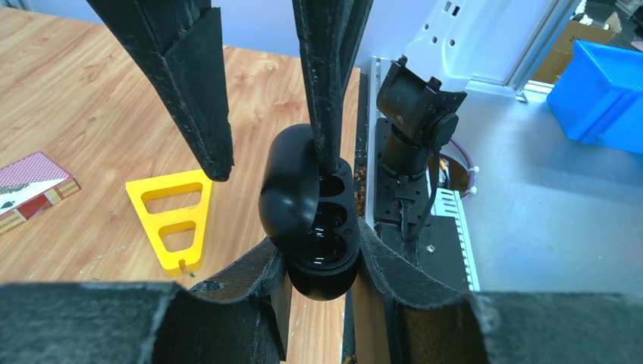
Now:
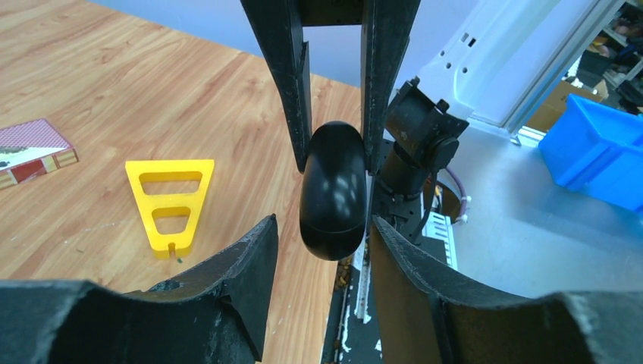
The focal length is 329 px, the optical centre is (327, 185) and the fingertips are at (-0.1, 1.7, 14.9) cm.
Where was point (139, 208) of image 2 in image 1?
[145, 228]
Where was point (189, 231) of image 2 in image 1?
[197, 245]
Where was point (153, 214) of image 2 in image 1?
[160, 232]
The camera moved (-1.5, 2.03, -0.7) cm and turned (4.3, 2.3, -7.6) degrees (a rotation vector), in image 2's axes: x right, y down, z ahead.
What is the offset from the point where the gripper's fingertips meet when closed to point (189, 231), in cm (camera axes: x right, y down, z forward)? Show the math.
Same point in image 1: (197, 245)
Lens distortion: small
Without the rotation = (197, 245) rotated by (-4.3, -2.3, 7.6) degrees = (171, 253)
Parallax in y = 253 - 231 = 22 px
Pixels from centre = 253 - 185 = 68 px
Depth = (focal length * move down - pixels from centre * move ahead) / parallax = (329 * 2.03 - 68 * (-0.7)) / 22 = (667.87 - (-47.6)) / 22 = 715.47 / 22 = 32.5 cm
Right of the camera ~ -13.8 cm
Down from the camera ~ 4.6 cm
From the fingertips = (right, down, depth) - fingertips = (-13.8, 4.6, 32.5) - (-0.1, 1.7, 14.9) = (-13.7, 2.9, 17.6) cm
Would the fingertips close on that exact spot? no
